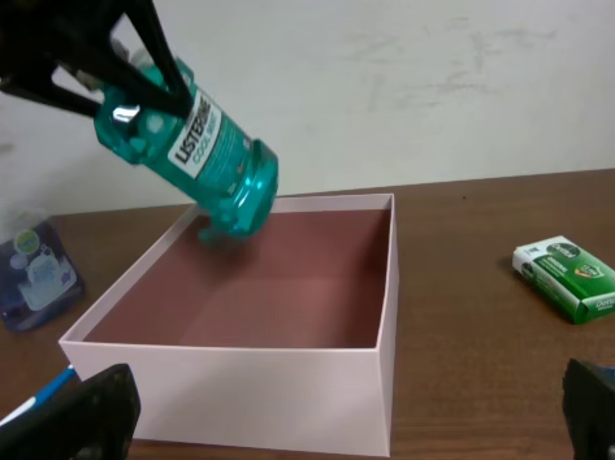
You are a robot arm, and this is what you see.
Prompt: Along the approach axis only, how far from the fingertips to the bottle seen at (9,246)?
Response: 278 mm.

Prompt: To get my fingers lined up with the bottle seen at (9,246), which way and how far do I move sideways?
Response: 312 mm left.

